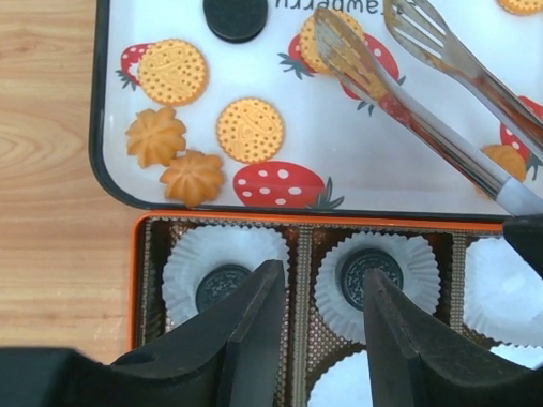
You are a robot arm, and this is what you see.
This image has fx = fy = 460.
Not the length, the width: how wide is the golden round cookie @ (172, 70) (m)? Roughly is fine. 0.05 m
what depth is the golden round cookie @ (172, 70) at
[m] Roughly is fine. 0.33 m
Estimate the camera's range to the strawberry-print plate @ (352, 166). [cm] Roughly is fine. 35 cm
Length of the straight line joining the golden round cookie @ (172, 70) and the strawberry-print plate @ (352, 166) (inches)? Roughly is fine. 6 in
